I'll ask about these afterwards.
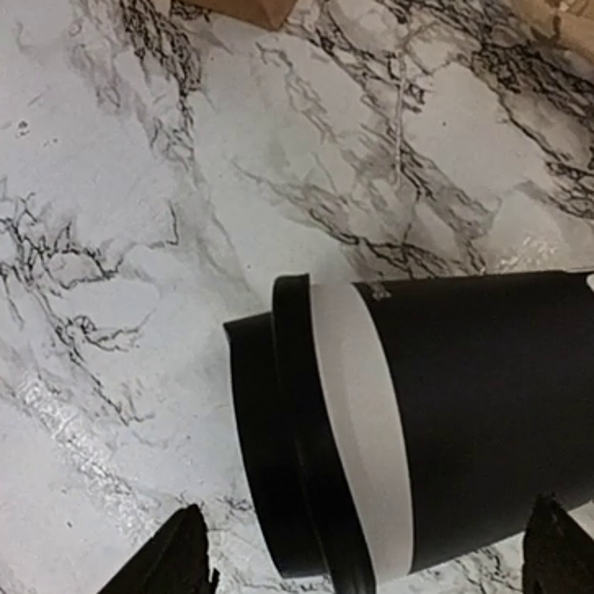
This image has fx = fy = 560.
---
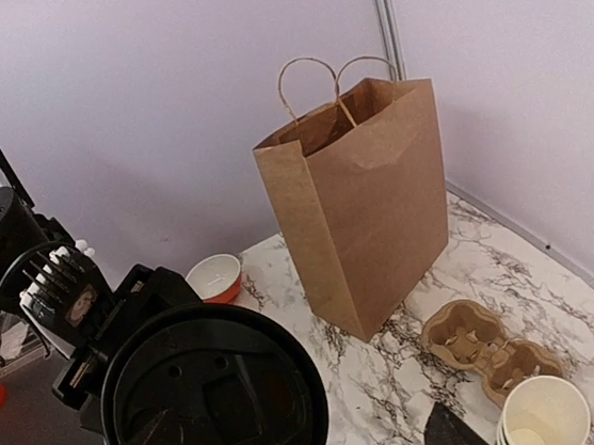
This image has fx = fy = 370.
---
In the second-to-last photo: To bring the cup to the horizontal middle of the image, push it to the left.
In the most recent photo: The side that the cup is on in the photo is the right.
